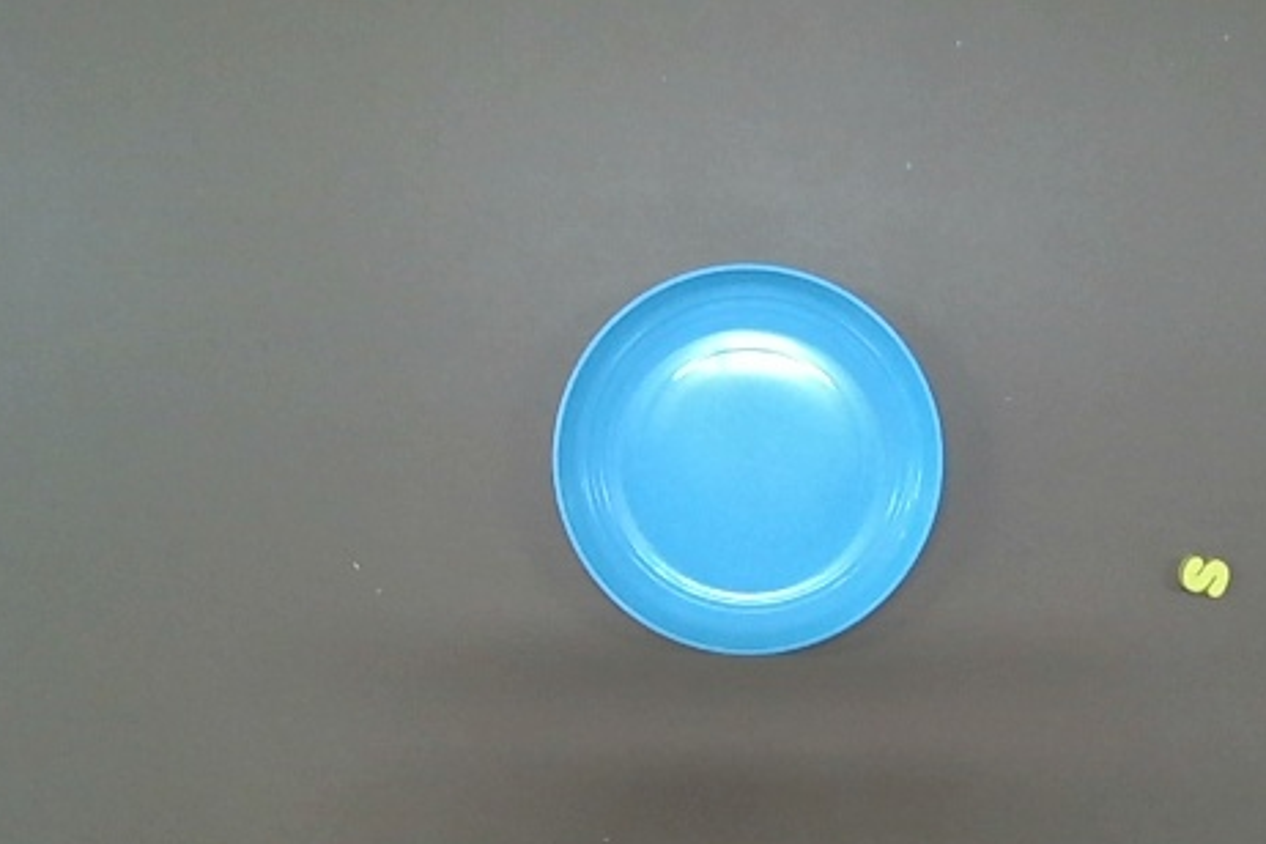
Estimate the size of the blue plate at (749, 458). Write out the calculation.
Actual size ≈ 19.8 cm
Edges: (552, 460), (944, 460)
Size in pixels = 944 - 552 = 392 px
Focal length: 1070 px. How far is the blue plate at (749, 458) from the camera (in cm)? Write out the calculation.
Distance = focal length · actual size / size in pixels = 1070 · 19.8 / 392 = 54.0 cm
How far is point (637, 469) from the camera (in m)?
0.554
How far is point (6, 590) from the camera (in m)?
0.576
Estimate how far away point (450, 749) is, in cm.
58.2
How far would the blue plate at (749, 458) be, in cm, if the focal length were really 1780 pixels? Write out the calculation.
Distance = focal length · actual size / size in pixels = 1780 · 19.8 / 392 = 89.9 cm
